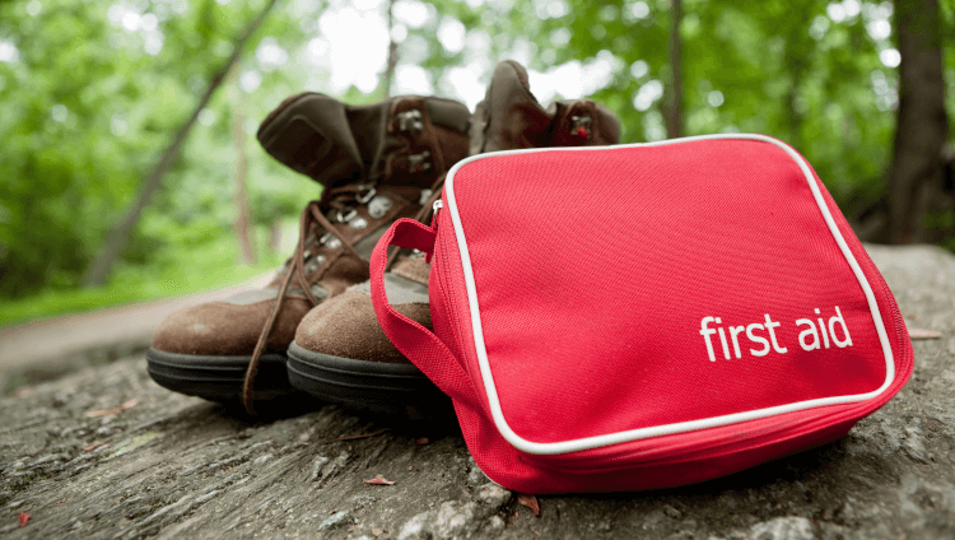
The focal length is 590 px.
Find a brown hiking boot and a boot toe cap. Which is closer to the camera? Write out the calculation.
Brown hiking boot: pixel (352, 319), depth ≈ 31.4 cm
Boot toe cap: pixel (227, 327), depth ≈ 35.8 cm
Comparison: 31.4 < 35.8
Closer to the camera: brown hiking boot
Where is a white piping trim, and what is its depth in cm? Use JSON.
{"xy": [681, 424], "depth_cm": 23.1}
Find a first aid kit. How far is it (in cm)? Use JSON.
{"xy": [647, 313], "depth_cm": 24.9}
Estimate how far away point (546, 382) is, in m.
0.237
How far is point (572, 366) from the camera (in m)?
0.239
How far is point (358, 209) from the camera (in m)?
0.417
